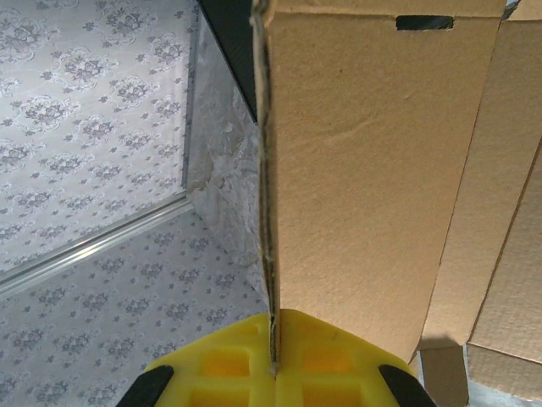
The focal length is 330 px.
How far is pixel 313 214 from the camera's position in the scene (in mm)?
131

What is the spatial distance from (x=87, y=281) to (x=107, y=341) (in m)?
0.143

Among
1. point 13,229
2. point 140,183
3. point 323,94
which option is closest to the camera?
point 323,94

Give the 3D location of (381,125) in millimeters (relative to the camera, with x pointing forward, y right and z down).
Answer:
(123, 41, -29)

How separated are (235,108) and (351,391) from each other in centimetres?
48.5

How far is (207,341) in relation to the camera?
7.6 centimetres

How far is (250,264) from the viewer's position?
2.348 ft

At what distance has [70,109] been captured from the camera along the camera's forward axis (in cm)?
49.2

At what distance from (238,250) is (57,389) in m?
0.424

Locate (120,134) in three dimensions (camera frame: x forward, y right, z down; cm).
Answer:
(58.9, -27.1, -12.4)

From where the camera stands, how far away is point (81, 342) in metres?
0.659

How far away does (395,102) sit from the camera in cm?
12.0

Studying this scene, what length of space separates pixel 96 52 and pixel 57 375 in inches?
23.01

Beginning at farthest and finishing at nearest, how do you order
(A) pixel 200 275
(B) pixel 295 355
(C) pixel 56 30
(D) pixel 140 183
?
(A) pixel 200 275 > (D) pixel 140 183 > (C) pixel 56 30 > (B) pixel 295 355

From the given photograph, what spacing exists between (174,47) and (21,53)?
0.682ft

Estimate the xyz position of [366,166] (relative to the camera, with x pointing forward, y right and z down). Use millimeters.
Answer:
(130, 37, -15)

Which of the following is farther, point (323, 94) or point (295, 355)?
point (323, 94)

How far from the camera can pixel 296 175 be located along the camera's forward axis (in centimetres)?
12.1

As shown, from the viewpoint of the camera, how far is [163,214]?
84.6cm

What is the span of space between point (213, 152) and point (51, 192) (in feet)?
0.982

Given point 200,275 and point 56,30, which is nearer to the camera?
point 56,30

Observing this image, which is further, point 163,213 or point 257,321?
point 163,213

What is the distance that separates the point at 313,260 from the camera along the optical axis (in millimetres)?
140
